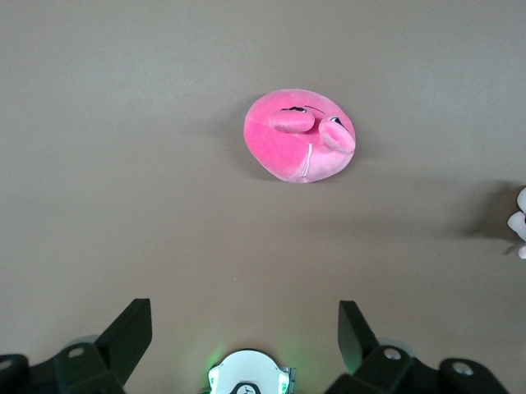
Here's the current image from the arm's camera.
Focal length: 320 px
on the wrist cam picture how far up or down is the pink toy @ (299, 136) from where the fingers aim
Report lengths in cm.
The vertical component of the pink toy @ (299, 136)'s offset from the gripper axis, in the wrist image, is 12.8 cm up.
